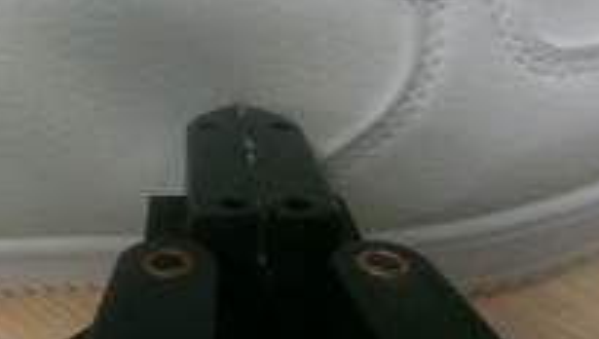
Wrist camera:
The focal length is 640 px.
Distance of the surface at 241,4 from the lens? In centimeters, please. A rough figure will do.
11 centimeters
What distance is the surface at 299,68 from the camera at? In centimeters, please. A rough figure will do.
11 centimeters
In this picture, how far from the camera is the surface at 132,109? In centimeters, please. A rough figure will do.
11 centimeters
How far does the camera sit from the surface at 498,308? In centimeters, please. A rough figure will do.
14 centimeters
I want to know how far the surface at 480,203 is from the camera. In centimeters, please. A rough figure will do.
13 centimeters
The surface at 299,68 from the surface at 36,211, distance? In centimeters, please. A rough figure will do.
6 centimeters
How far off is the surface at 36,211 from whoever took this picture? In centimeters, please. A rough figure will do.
11 centimeters
